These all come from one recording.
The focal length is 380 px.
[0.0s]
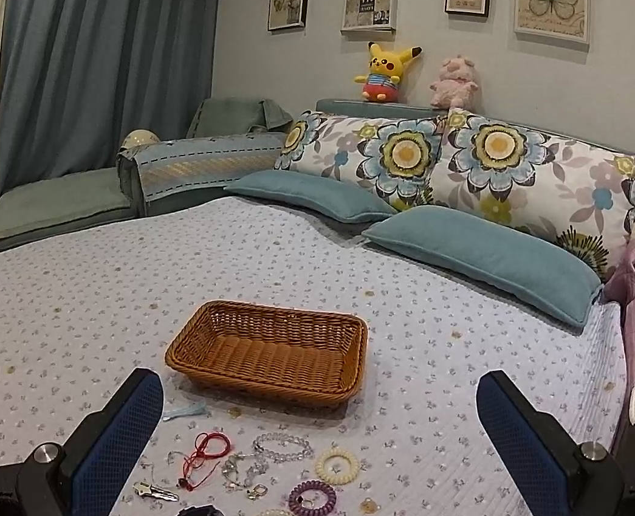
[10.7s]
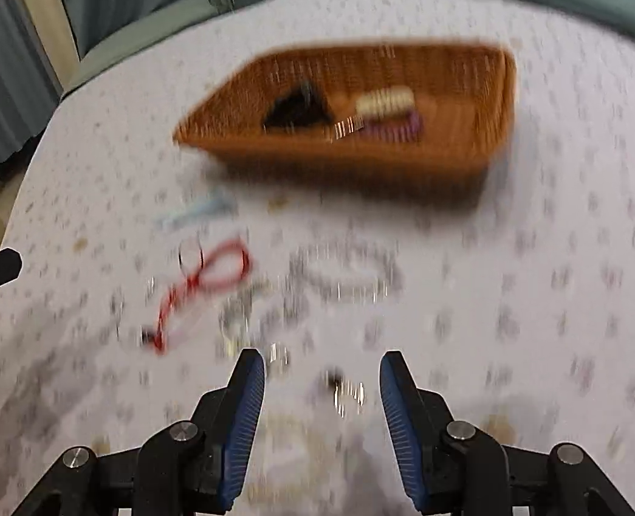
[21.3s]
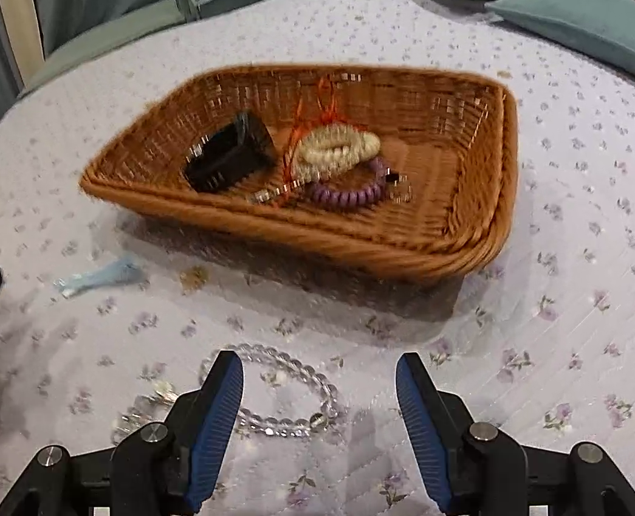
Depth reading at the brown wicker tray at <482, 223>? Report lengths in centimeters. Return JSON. {"result_cm": 14.2}
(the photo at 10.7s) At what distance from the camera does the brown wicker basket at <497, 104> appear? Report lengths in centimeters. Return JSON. {"result_cm": 22.1}
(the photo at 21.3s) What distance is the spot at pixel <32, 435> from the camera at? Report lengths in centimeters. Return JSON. {"result_cm": 15.4}
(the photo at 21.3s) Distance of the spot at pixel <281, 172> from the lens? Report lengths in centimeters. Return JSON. {"result_cm": 26.0}
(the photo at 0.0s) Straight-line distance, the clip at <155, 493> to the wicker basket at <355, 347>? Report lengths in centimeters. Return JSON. {"result_cm": 36.9}
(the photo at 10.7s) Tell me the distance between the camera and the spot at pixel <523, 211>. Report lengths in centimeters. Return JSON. {"result_cm": 23.4}
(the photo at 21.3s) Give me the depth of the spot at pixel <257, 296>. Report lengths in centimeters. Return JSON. {"result_cm": 21.4}
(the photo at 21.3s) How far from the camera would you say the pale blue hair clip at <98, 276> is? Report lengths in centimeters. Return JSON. {"result_cm": 24.0}
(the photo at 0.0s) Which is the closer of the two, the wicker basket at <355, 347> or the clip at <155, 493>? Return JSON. {"result": "clip"}
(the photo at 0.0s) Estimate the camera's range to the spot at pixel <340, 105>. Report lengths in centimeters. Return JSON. {"result_cm": 157.4}
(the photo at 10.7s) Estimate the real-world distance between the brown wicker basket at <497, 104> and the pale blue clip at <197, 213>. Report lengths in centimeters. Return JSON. {"result_cm": 26.3}
